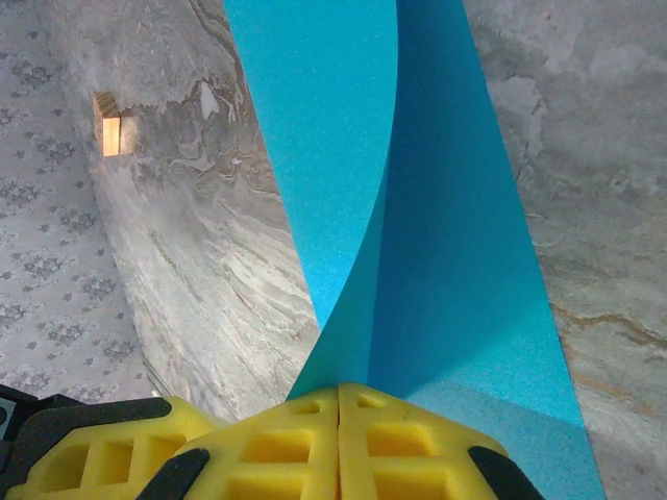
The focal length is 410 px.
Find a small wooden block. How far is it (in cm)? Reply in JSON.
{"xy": [107, 115], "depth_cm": 36.0}
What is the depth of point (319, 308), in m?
0.173
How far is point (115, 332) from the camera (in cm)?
68.8
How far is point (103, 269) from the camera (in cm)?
67.3
